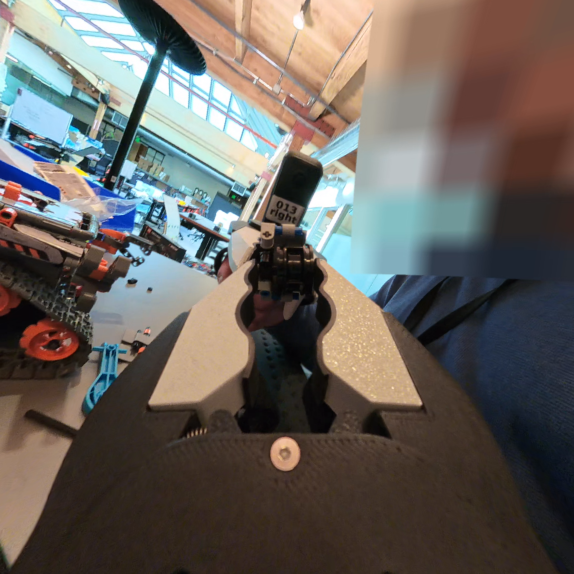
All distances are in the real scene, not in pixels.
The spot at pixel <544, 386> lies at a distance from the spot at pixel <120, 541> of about 24cm.
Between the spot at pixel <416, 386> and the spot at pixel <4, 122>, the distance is 665cm.
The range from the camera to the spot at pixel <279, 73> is 355cm.
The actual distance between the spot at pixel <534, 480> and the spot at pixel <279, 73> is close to 473cm.
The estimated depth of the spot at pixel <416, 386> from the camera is 7cm.
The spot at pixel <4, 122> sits 395cm from the camera.
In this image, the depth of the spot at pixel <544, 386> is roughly 17cm.
